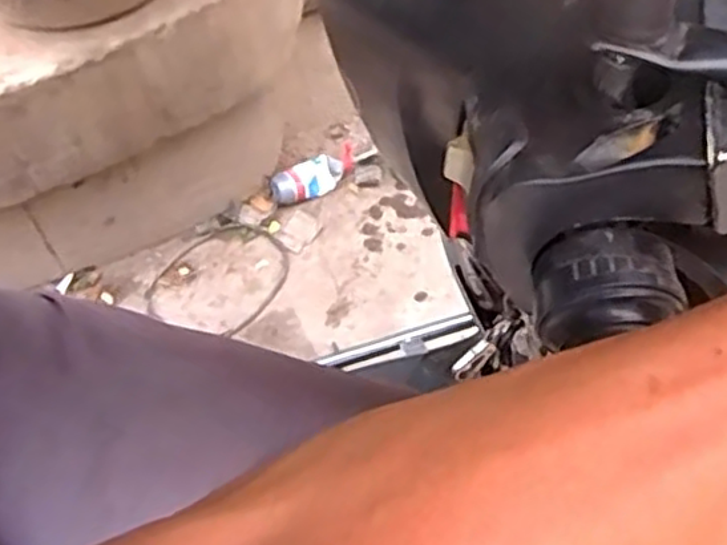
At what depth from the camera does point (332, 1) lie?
395 millimetres

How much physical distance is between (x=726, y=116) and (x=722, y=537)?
0.423 feet

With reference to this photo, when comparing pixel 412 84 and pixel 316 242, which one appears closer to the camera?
pixel 412 84

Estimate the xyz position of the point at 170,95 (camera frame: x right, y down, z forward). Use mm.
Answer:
(-317, -290, 1369)

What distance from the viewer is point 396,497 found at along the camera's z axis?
0.17m

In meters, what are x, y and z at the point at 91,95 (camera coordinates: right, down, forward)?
(-0.418, -0.270, 1.279)

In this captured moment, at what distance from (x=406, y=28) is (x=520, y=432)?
223 mm

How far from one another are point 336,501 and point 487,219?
11.6 cm

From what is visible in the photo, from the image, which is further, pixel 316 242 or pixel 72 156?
pixel 316 242

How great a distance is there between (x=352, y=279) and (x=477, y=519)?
4.507 feet

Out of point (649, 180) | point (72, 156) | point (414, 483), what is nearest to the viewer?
point (414, 483)

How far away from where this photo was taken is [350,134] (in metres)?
1.78

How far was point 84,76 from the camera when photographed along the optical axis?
49.64 inches

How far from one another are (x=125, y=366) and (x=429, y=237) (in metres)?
1.21

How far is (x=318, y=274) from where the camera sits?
1.55 m

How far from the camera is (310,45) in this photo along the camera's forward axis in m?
1.72

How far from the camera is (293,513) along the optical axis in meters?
0.18

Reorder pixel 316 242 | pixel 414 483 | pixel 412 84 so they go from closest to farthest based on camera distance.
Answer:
pixel 414 483
pixel 412 84
pixel 316 242

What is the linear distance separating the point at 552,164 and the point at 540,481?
112mm

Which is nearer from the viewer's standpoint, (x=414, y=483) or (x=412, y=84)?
(x=414, y=483)

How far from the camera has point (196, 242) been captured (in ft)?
5.34

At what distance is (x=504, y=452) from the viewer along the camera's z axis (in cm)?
17.2

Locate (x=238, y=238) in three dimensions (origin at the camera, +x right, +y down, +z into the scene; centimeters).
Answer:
(-24.9, -6.5, 163.3)
